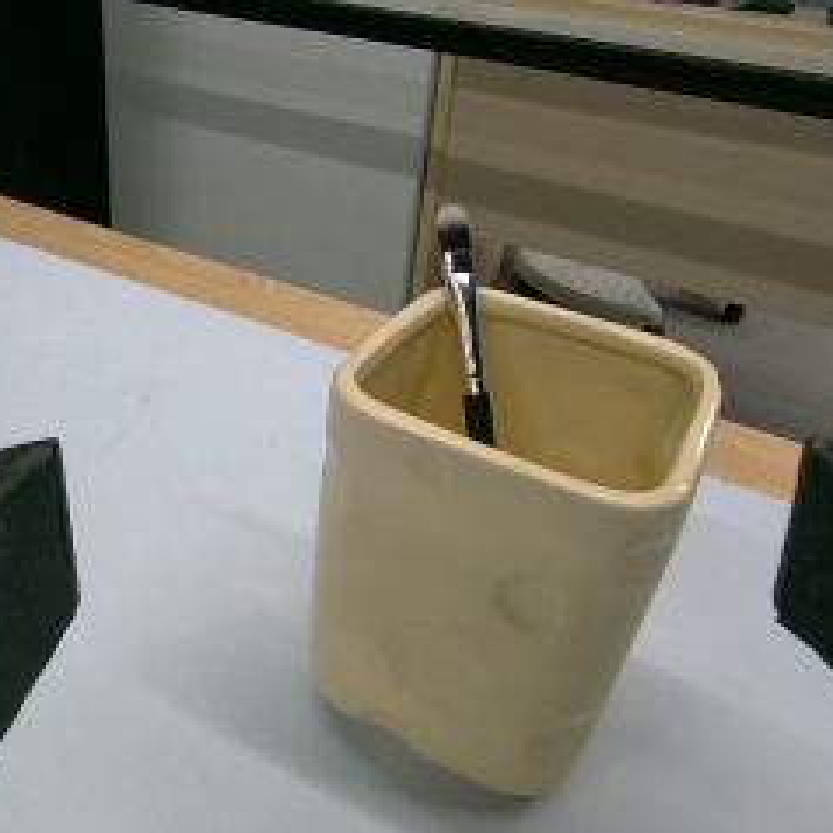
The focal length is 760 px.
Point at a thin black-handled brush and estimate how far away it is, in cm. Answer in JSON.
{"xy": [456, 246], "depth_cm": 21.1}
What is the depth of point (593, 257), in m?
1.380
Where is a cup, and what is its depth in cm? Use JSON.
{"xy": [491, 547], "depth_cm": 16.0}
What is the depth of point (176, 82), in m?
1.609
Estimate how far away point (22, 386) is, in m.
0.356
